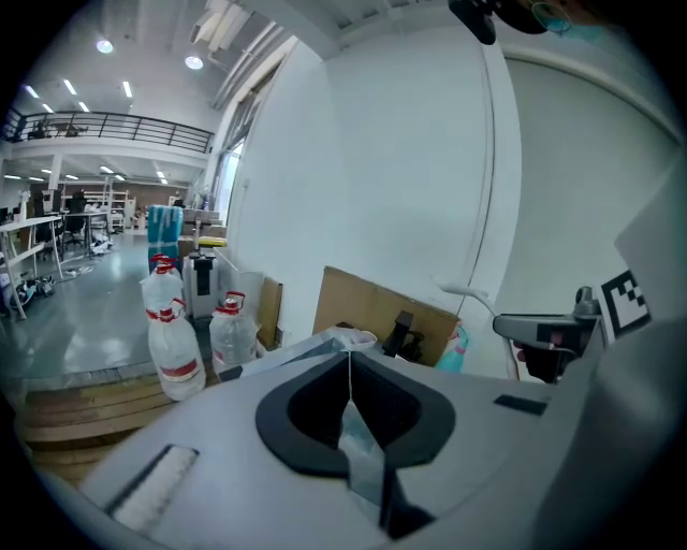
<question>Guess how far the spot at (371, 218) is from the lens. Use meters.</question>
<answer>About 0.660 meters.</answer>
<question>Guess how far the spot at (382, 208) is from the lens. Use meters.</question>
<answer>About 0.630 meters.</answer>
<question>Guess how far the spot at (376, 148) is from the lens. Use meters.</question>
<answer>About 0.624 meters.</answer>
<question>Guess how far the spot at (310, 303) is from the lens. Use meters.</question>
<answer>About 0.898 meters.</answer>
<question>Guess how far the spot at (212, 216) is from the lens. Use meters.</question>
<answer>About 2.277 meters.</answer>
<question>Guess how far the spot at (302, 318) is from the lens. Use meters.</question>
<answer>About 0.954 meters.</answer>
